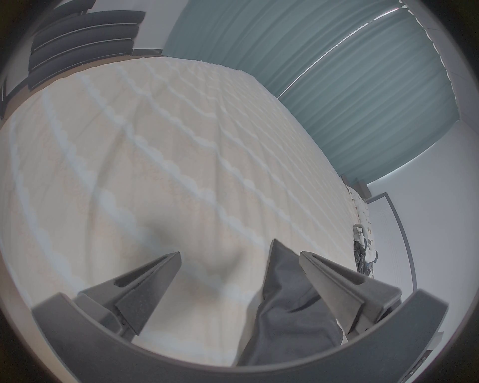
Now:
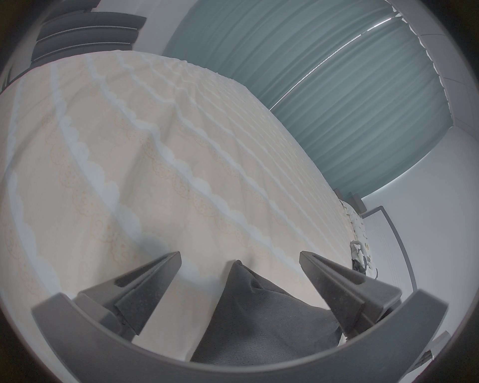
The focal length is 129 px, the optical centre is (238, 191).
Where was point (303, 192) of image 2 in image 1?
[312, 181]
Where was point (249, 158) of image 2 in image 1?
[272, 158]
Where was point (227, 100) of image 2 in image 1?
[246, 101]
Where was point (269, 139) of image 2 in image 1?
[282, 134]
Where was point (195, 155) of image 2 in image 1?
[240, 162]
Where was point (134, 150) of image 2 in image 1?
[207, 164]
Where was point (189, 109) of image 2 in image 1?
[225, 120]
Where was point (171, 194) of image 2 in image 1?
[235, 192]
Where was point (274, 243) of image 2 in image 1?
[292, 221]
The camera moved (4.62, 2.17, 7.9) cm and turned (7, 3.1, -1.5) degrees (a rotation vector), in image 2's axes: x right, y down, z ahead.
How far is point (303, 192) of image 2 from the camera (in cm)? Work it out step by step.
In image 1: (312, 181)
Lens distortion: too large to triangulate
Depth by eye ≈ 38.2 cm
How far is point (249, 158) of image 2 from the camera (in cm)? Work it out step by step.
In image 1: (272, 158)
Lens distortion: small
With the camera's turn undone = (272, 158) rotated by (-7, -3.1, 1.5) degrees = (265, 175)
Disparity in y = 175 - 158 = 17 px
Pixels from centre = 175 - 191 = -16 px
Depth = (focal length * move down - pixels from centre * move ahead) / disparity = (129 * 2.17 - (-16) * 7.9) / 17 = (279.93 - (-126.4)) / 17 = 406.33 / 17 = 23.9 cm
